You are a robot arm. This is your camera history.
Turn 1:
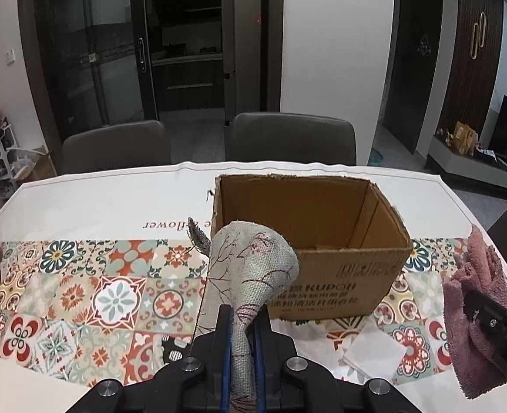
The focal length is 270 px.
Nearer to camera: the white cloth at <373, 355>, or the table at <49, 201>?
the white cloth
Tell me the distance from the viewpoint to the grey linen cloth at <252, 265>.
~4.3 inches
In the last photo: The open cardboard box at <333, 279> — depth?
~11.6 inches
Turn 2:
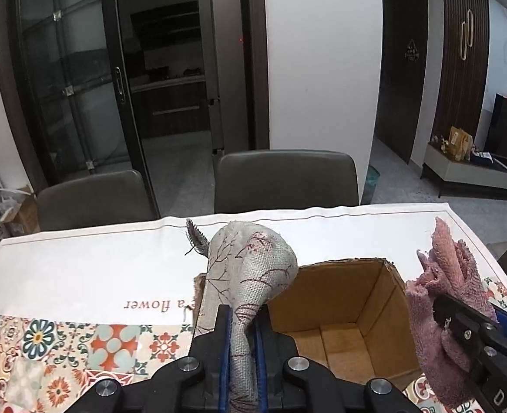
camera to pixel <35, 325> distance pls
~14.4 inches
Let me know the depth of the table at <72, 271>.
~19.6 inches
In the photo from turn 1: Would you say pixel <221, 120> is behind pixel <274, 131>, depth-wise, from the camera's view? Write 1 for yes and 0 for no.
1
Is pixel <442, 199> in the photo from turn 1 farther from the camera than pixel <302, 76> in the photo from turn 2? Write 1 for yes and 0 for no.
0
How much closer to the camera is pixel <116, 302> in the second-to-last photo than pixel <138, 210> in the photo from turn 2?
11.0 inches
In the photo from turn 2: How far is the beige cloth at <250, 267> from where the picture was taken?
~4.3 inches
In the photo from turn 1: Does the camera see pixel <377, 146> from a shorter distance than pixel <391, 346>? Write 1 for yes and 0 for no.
0
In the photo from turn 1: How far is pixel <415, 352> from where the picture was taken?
~12.2 inches
